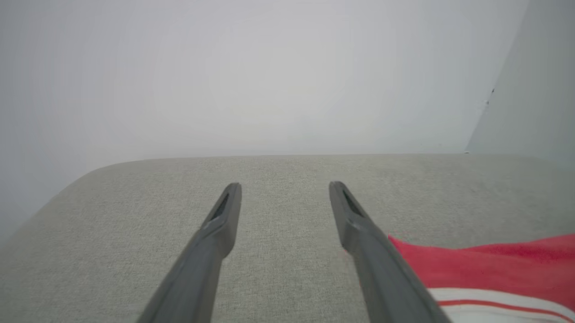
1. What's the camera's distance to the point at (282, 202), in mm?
~315 mm
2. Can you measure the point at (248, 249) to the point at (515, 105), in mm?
~903 mm
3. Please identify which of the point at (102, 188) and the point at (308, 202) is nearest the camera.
the point at (308, 202)
